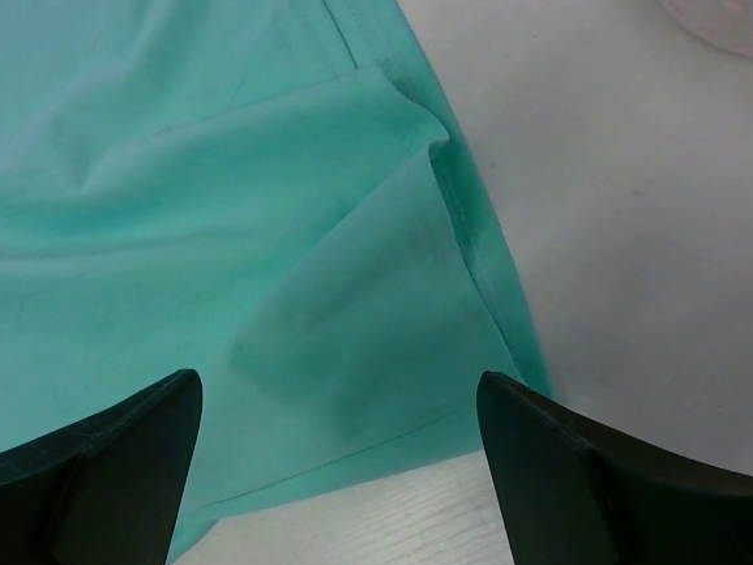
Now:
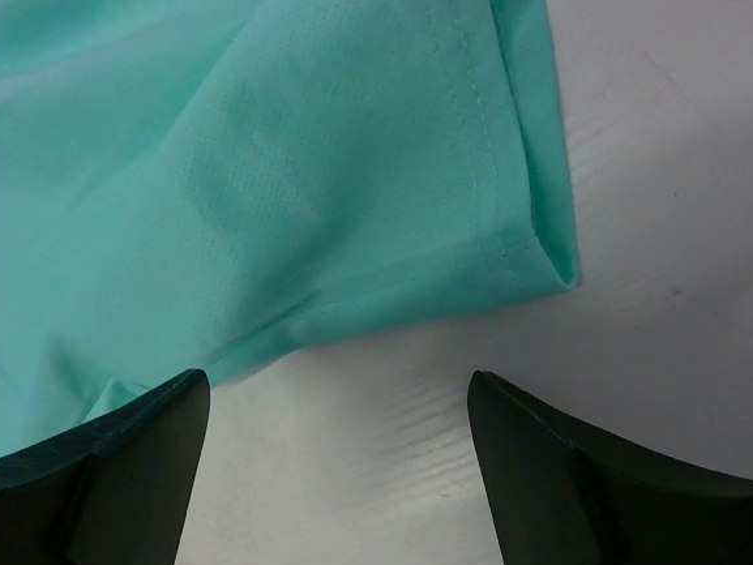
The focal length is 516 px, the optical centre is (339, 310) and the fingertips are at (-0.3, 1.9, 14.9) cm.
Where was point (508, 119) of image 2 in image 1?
[474, 305]
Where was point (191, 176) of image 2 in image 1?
[234, 358]
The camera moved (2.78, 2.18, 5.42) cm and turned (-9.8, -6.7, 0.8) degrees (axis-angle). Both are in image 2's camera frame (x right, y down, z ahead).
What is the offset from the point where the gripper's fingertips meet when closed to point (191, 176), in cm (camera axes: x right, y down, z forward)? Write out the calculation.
Match in image 1: (234, 358)
Lens distortion: small
Corrected for the turn = (234, 358) rotated by (9.8, 6.7, -0.8) degrees = (296, 270)
Shift in x = 296 − 191 = 105 px
Pixels from centre = 296 − 339 = -43 px
Depth = (focal length × move right − pixels from centre × move ahead) ÷ shift = (516 × 2.78 − (-43) × 5.42) ÷ 105 = (1434.48 − (-233.06)) ÷ 105 = 1667.54 ÷ 105 = 15.9 cm
Right of the camera = (x − centre x) × depth ÷ focal length = (191 − 339) × 15.9 ÷ 516 = -4.6 cm
Down from the camera = (y − centre y) × depth ÷ focal length = (176 − 310) × 15.9 ÷ 516 = -4.1 cm
Offset = (right, down, depth) − fingertips = (-4.6, -4.1, 15.9) − (-0.3, 1.9, 14.9) = (-4.3, -6.0, 1.0) cm
Would closing now pinch that exact spot? no
